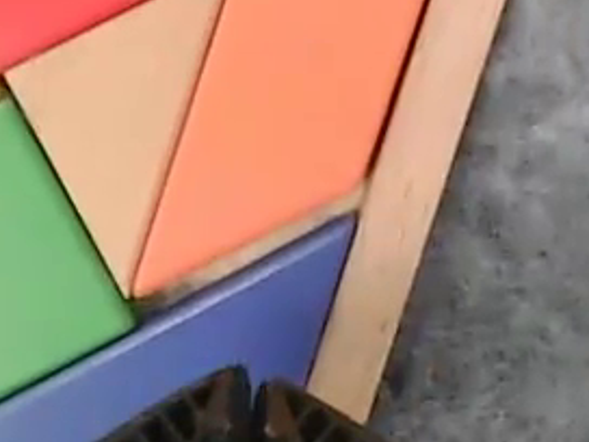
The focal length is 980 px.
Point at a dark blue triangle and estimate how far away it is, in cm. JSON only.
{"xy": [163, 367], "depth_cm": 14.1}
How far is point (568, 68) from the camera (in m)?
0.145
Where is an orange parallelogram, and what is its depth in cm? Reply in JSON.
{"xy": [304, 55], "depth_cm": 13.6}
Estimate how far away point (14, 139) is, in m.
0.135
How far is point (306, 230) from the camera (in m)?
0.141
